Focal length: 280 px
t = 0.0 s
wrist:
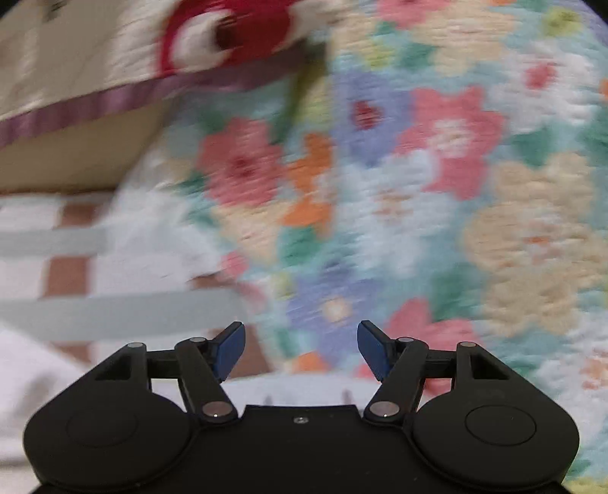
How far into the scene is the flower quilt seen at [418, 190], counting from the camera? 12.7 in
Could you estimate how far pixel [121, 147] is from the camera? 15.1 in
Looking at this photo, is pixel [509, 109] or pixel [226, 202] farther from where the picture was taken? pixel [226, 202]
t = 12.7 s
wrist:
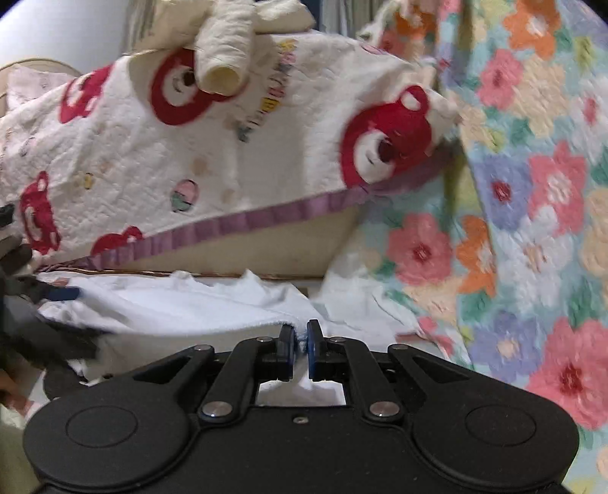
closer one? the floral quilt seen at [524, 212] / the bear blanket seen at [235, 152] the floral quilt
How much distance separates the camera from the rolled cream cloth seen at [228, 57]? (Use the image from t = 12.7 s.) 15.1 in
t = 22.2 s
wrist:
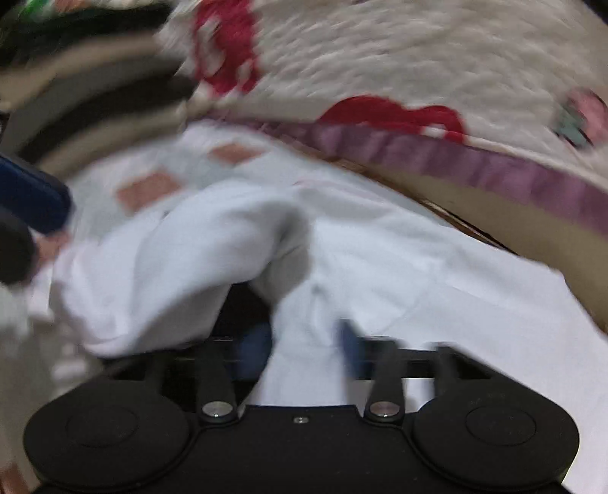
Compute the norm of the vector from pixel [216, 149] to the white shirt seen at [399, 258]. 11.1 in
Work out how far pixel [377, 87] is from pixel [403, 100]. 1.4 in
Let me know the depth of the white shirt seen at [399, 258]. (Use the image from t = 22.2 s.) 8.8 in
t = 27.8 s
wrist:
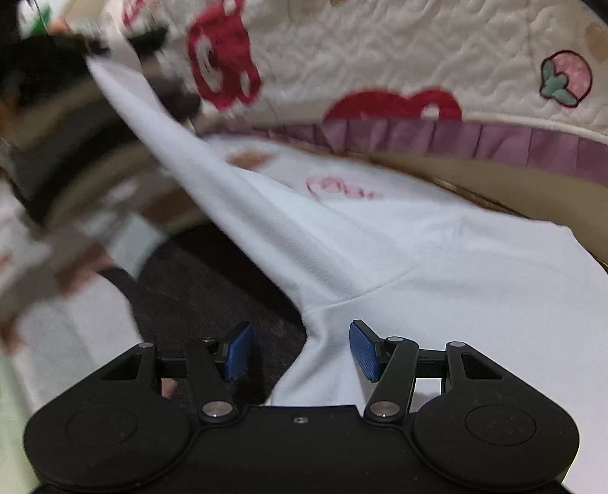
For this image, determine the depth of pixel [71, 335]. 7.0 in
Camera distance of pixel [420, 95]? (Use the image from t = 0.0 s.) 12.5 in
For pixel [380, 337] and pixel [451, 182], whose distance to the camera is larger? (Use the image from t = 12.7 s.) pixel [451, 182]
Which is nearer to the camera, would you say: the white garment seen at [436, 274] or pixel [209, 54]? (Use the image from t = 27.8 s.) the white garment seen at [436, 274]
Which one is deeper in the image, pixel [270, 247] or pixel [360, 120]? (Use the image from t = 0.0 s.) pixel [270, 247]
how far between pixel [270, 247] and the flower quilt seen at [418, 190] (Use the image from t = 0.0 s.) 9.3 in
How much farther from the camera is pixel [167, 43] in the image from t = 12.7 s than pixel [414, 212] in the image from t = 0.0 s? 5.5 in
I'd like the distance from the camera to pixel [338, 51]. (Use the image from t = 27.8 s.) 11.6 in
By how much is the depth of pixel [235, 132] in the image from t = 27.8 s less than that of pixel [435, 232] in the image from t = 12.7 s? 3.1 in
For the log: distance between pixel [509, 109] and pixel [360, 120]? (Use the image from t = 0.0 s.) 8.3 in
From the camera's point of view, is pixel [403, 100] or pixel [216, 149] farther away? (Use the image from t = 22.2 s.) pixel [216, 149]
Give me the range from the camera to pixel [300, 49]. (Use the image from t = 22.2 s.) 12.0 in
